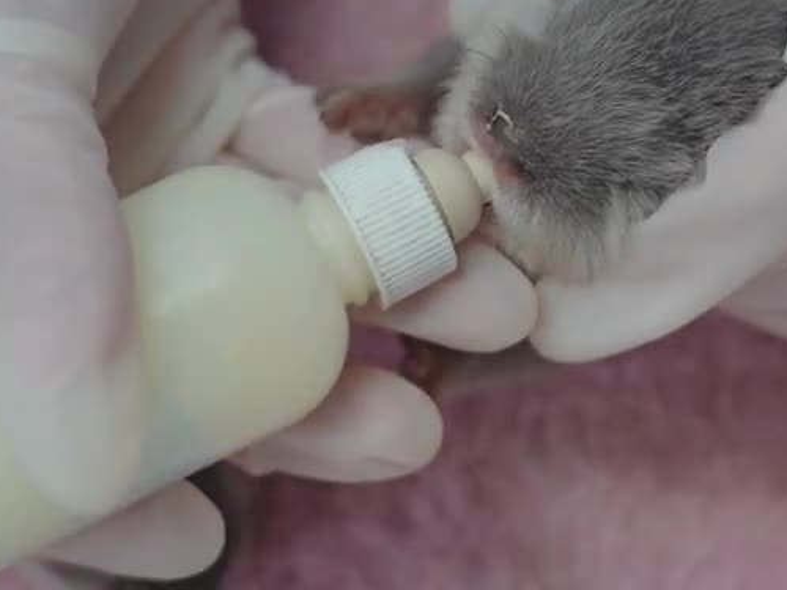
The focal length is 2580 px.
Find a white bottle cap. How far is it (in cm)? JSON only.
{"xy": [392, 219], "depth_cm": 34.9}
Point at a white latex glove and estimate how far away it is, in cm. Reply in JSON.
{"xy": [90, 107], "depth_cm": 37.8}
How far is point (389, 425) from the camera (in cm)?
37.8
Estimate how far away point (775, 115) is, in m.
0.358
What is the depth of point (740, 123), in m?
0.361
